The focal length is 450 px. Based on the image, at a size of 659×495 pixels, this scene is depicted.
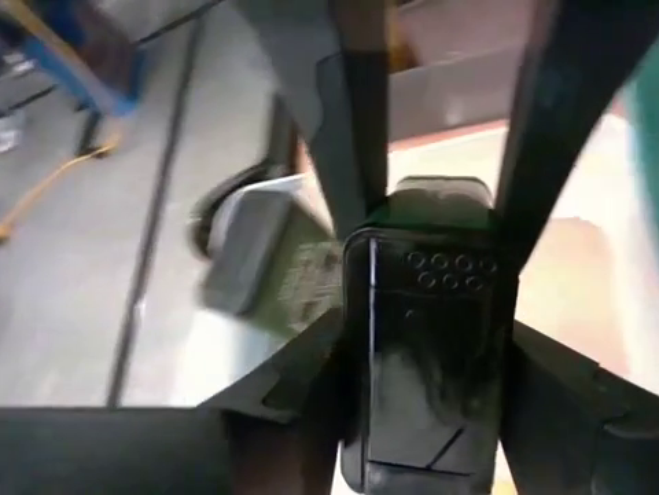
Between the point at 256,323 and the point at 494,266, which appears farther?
the point at 256,323

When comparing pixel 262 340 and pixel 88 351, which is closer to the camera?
pixel 262 340

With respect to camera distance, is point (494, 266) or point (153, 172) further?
point (153, 172)

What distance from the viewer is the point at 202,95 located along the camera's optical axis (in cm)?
216.9

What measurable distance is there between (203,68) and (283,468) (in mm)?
2486

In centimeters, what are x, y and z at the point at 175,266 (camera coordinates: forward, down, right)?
(172.2, 7.1, -57.8)

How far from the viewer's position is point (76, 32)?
226.2cm

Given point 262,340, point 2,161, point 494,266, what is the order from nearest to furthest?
1. point 494,266
2. point 262,340
3. point 2,161

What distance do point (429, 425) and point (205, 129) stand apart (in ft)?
6.917

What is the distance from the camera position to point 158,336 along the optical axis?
1.599m

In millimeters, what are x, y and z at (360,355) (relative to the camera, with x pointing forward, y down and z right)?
(82, 20, 6)

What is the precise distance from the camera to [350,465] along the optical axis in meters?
0.088

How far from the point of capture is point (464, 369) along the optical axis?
0.256 feet

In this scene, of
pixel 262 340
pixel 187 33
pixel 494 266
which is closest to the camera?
pixel 494 266

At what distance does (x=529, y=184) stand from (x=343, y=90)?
0.032m

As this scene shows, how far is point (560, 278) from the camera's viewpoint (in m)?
0.200

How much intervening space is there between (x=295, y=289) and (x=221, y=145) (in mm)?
1832

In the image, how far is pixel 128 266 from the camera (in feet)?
6.120

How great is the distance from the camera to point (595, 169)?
0.702 ft

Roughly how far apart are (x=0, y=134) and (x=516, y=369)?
12.761 feet

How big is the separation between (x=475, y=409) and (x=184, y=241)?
1.779m

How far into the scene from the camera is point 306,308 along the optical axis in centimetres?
21.2

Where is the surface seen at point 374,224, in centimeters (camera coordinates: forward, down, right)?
(7.8, -0.4, 0.8)
